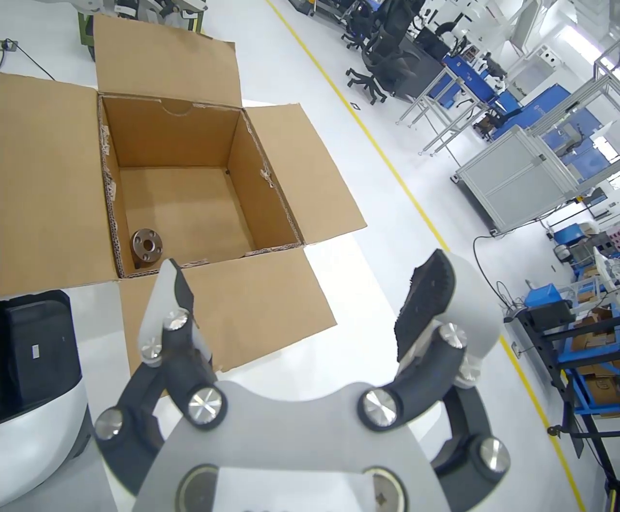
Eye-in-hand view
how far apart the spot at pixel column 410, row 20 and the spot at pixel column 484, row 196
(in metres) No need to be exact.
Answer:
In the real scene, the spot at pixel column 410, row 20 and the spot at pixel column 484, row 196 are separated by 2.32 m, point to point.
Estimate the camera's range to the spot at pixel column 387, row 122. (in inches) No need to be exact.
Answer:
The spot at pixel column 387, row 122 sits 113 in from the camera.
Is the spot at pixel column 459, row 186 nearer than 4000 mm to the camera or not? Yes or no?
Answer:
Yes
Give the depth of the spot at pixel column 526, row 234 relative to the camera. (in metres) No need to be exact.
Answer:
Along the camera's viewing axis, the spot at pixel column 526, row 234 is 3.50 m out.
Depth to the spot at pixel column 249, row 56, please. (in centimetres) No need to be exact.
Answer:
The spot at pixel column 249, row 56 has a depth from the camera of 208 cm.
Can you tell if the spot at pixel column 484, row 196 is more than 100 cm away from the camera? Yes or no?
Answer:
Yes
